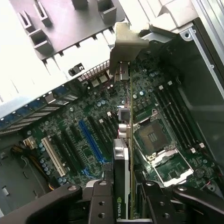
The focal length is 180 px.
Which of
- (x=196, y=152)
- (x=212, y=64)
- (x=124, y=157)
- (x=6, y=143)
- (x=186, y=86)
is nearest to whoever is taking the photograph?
(x=124, y=157)

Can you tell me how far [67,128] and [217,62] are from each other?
0.938 ft

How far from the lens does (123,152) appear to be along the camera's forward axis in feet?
0.460

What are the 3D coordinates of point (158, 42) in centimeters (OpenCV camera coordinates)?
(6.5, -9.7, 25.6)

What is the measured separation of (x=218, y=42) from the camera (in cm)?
40.4

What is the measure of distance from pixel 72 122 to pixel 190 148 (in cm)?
24.8

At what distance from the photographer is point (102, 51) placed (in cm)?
23.0

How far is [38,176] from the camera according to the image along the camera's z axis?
36.0cm

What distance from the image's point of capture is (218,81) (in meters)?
0.234

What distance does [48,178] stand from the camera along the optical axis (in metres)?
0.375

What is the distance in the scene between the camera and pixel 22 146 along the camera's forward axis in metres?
0.360

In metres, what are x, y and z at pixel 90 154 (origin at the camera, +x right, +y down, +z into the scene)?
(-0.044, 0.087, 0.379)

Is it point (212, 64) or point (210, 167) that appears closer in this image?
point (212, 64)

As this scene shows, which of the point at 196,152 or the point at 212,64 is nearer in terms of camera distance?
the point at 212,64

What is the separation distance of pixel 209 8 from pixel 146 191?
45.3 cm

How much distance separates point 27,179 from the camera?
1.058 ft

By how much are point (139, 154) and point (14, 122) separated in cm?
24.1
